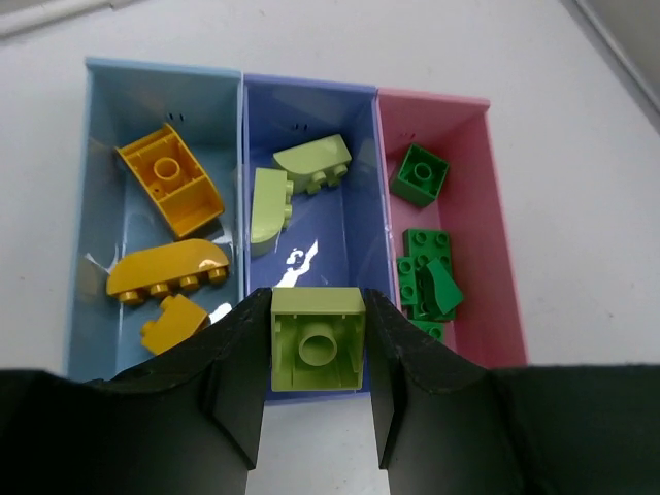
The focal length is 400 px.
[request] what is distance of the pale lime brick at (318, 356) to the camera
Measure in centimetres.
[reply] 13.6 centimetres
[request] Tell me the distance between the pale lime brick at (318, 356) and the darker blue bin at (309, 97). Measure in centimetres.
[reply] 15.3 centimetres
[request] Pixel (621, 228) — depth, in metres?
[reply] 0.346 metres
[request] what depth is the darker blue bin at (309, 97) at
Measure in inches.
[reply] 8.9 inches
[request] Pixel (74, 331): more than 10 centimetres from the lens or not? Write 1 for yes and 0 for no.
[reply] 1
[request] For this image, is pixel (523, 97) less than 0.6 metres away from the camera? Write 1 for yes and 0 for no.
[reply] 1
